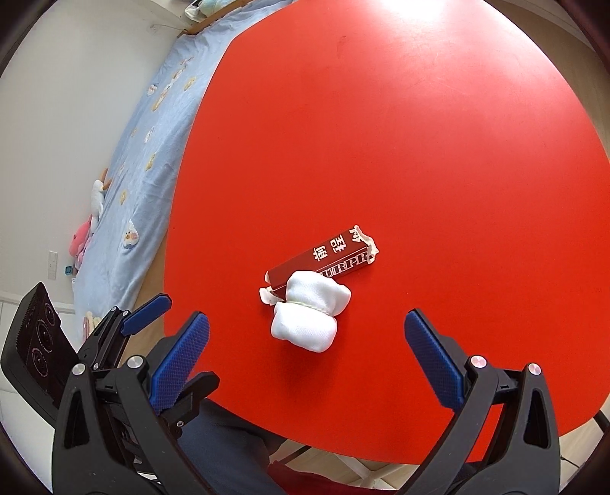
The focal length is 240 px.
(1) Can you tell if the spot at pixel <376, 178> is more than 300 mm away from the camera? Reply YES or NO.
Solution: NO
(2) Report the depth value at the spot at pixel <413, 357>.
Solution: about 125 mm
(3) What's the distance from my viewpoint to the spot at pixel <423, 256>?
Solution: about 135 mm
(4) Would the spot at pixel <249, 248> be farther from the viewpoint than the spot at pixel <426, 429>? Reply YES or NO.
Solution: YES
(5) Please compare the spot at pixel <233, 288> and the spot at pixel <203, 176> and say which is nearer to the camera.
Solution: the spot at pixel <233, 288>
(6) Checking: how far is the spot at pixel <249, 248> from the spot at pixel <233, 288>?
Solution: about 42 mm
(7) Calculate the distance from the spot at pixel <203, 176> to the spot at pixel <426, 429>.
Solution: about 353 mm
